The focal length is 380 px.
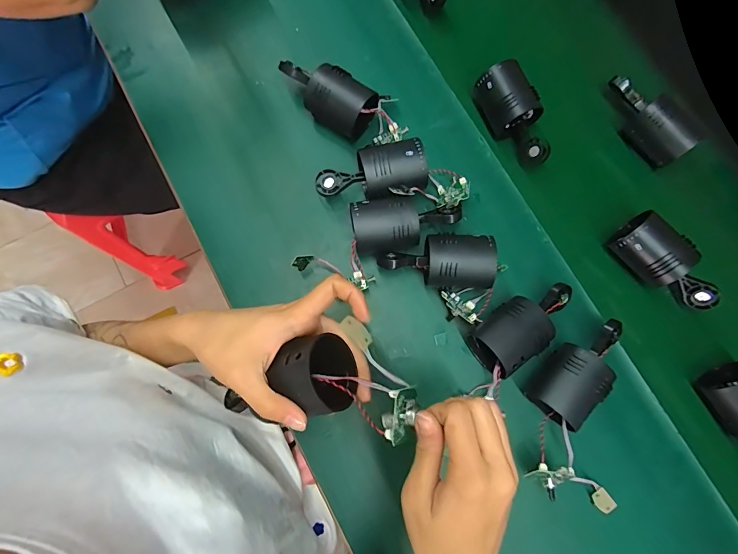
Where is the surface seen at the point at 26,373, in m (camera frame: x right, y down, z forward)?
(-0.210, 0.059, 0.235)

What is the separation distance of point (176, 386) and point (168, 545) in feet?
0.44

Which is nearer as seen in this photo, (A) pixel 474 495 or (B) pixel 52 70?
(A) pixel 474 495

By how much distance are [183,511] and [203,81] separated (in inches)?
18.34

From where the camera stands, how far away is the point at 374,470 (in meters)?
0.41

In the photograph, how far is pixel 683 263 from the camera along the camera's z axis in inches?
15.29

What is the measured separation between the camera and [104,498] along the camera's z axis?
20.7 centimetres

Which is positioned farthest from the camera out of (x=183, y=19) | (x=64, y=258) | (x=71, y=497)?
(x=64, y=258)

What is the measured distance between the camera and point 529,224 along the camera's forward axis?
436 millimetres

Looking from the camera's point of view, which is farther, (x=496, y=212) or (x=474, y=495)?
(x=496, y=212)

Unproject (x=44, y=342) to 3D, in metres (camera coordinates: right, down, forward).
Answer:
(-0.212, 0.043, 0.250)

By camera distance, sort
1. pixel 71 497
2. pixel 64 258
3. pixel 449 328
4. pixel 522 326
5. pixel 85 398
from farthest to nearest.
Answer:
pixel 64 258, pixel 449 328, pixel 522 326, pixel 85 398, pixel 71 497

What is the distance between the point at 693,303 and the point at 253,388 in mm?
459

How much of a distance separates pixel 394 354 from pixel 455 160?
237 mm

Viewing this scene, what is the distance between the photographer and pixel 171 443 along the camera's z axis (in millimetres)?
255

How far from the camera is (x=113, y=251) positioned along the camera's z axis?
0.87 m

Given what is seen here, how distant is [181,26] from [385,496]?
23.41 inches

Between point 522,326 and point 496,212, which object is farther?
point 496,212

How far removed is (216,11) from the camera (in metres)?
0.48

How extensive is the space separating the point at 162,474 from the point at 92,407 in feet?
0.20

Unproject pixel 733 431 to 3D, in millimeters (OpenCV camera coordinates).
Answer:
(367, 155, 384)

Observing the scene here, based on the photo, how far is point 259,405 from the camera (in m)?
0.25

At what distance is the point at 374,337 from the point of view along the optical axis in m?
0.41
